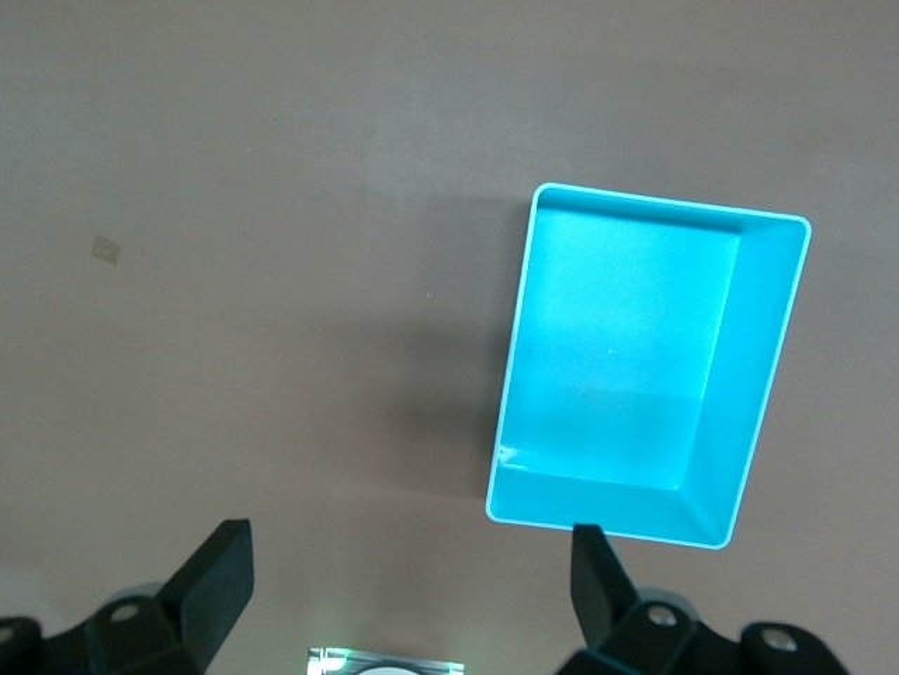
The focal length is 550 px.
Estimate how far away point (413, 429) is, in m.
0.618
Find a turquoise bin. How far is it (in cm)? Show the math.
Location: (656, 301)
Edges: (511, 348), (770, 387)
Span in pixels = √((770 − 511)² + (387 − 348)²) = 262 px
Real span ≈ 25.2 cm
Distance from the camera = focal length × real span ÷ span in pixels = 550 × 25.2 ÷ 262 = 52.9 cm
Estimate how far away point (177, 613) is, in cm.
11.2
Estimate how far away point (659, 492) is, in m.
0.617
